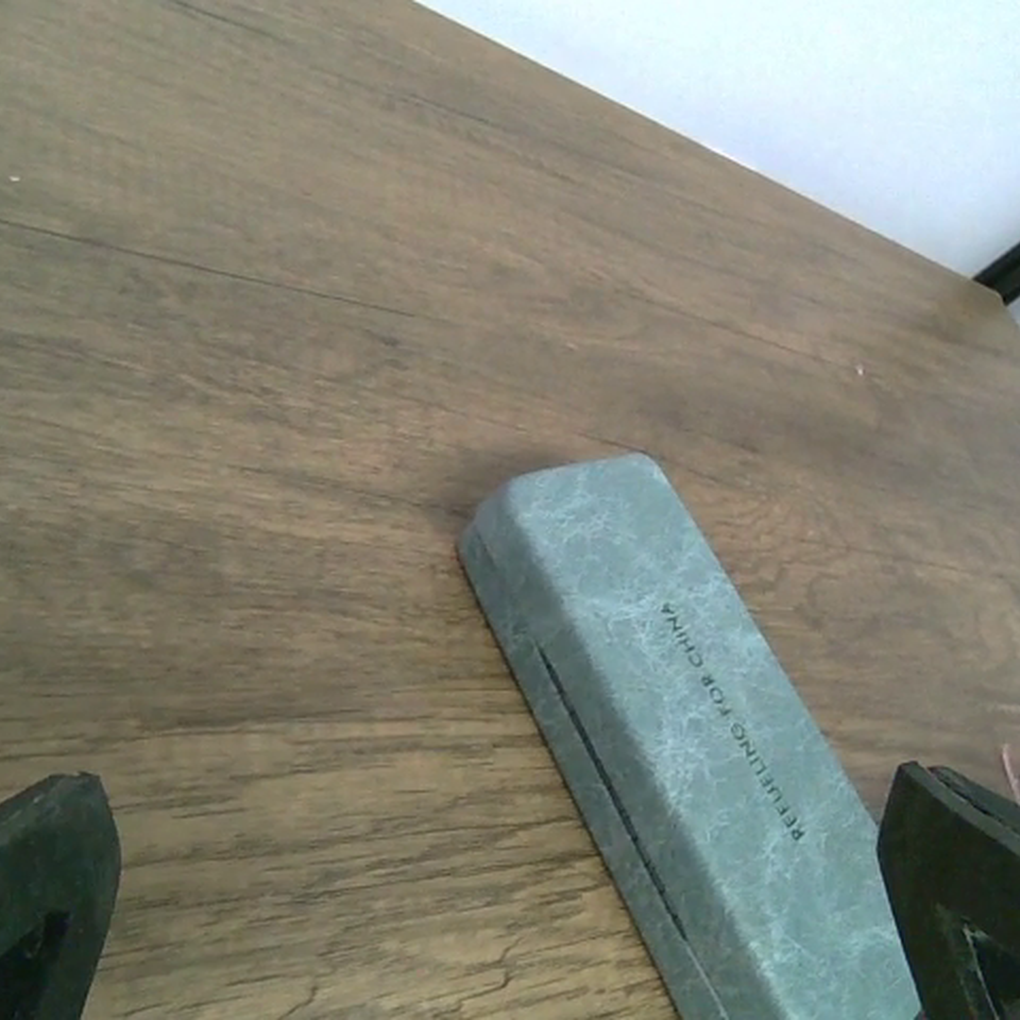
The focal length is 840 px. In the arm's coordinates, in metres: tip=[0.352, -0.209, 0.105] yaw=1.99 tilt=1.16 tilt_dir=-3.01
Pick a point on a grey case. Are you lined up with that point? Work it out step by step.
Grey case: at (732, 827)
Going straight down, the gripper lands at: (236, 947)
Offset right in the picture ~ 0.102 m
Offset up in the picture ~ 0.029 m
Picture right, in the arm's axes = (cos(yaw), sin(yaw)) = (cos(1.99), sin(1.99)) = (-0.407, 0.913)
Picture up, in the arm's axes = (-sin(yaw), cos(yaw)) = (-0.913, -0.407)
Move = offset right * picture right + offset up * picture up = 0.102 * (-0.407, 0.913) + 0.029 * (-0.913, -0.407) = (-0.068, 0.081) m
Goal = tip + move = (0.352, -0.209) + (-0.068, 0.081) = (0.284, -0.128) m
Distance to move = sqrt((-0.068)**2 + 0.081**2) = 0.106 m
Lined up (within 0.02 m)? 0.106 >= 0.02, so no
